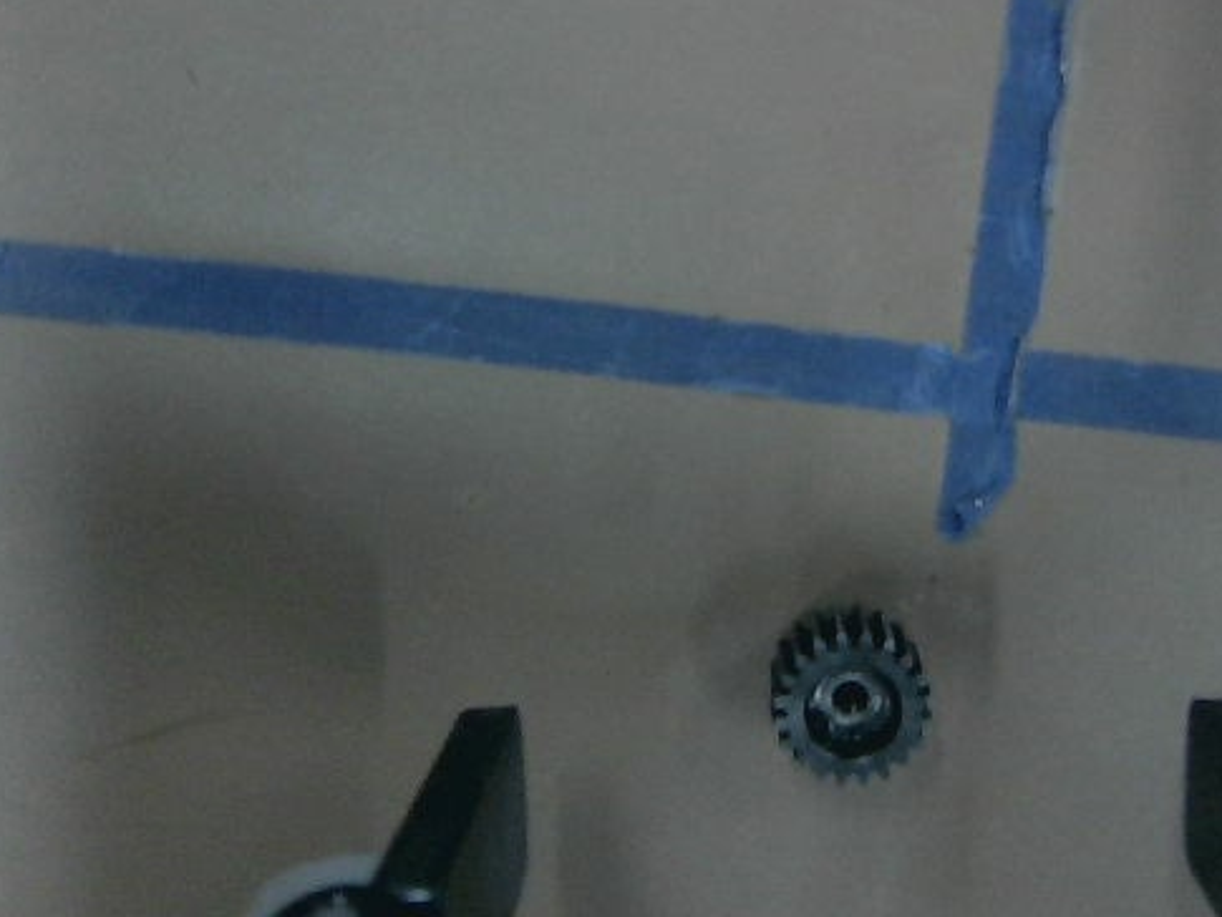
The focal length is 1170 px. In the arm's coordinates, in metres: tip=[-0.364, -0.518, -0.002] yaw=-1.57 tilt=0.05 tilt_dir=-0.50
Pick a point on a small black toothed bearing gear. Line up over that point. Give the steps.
Small black toothed bearing gear: pixel (847, 676)
Spot straight below the gripper: (848, 736)
Offset right in the picture ≈ 0.000 m
Offset up in the picture ≈ 0.009 m
Picture right, in the arm's axes = (cos(yaw), sin(yaw)) = (cos(-1.57), sin(-1.57)) = (0.001, -1.000)
Picture up, in the arm's axes = (-sin(yaw), cos(yaw)) = (1.000, 0.001)
Move = offset right × picture right + offset up × picture up = 0.000 × (0.001, -1.000) + 0.009 × (1.000, 0.001) = (0.009, 0.000) m
Target = tip + move = (-0.364, -0.518) + (0.009, 0.000) = (-0.355, -0.518) m
Length of the move = √(0.009² + 0.000²) = 0.009 m
Already lined up (within 0.02 m)? 0.009 < 0.02, so yes
